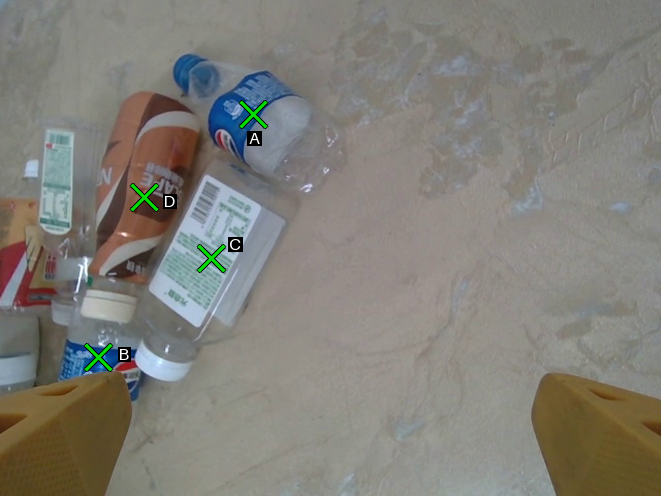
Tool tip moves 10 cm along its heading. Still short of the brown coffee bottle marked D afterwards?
Yep
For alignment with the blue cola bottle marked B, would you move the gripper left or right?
Left
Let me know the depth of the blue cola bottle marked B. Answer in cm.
28.7 cm
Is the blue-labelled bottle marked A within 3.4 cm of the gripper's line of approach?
Nope
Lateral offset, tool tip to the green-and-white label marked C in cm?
Left by 8.1 cm
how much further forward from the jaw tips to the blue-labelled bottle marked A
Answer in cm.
20.5 cm
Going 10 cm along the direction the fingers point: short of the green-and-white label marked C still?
Yep
